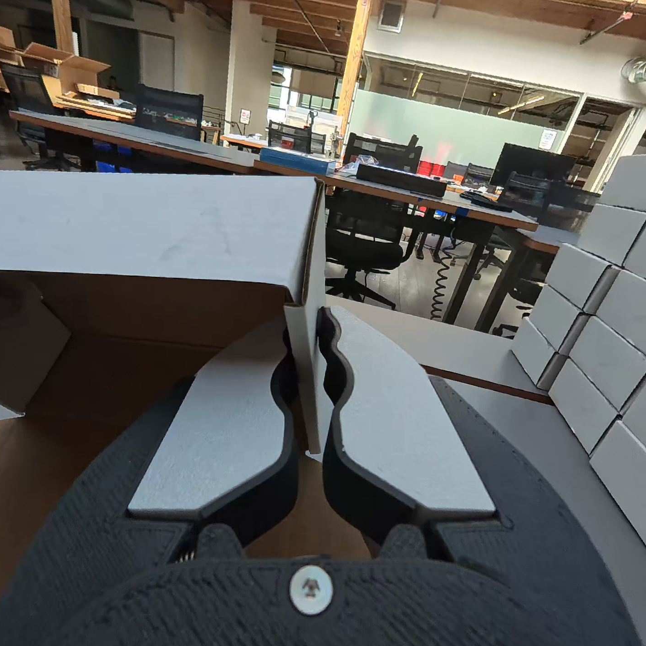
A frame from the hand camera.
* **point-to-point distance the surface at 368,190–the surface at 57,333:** 4.8 ft
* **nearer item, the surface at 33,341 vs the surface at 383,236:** the surface at 33,341
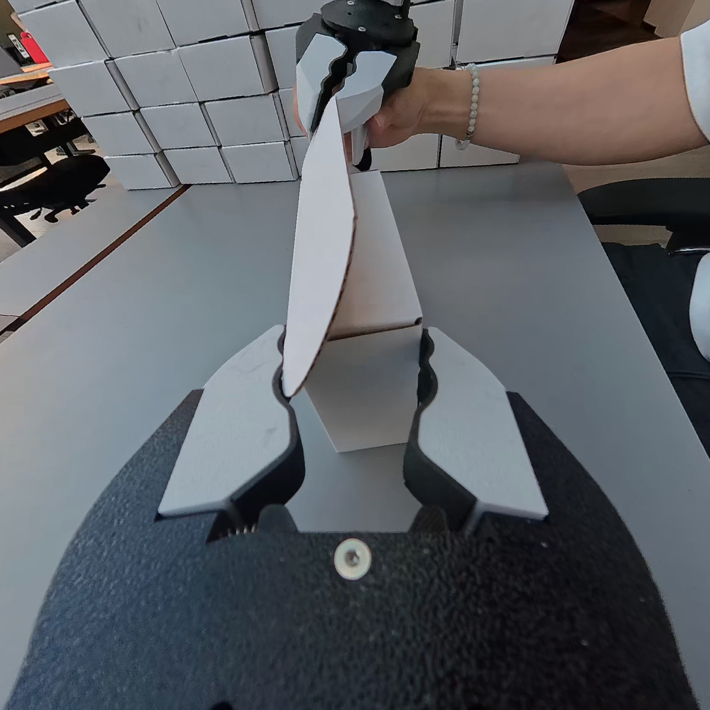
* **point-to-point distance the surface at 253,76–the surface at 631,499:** 1.8 ft
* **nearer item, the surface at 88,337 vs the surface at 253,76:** the surface at 88,337
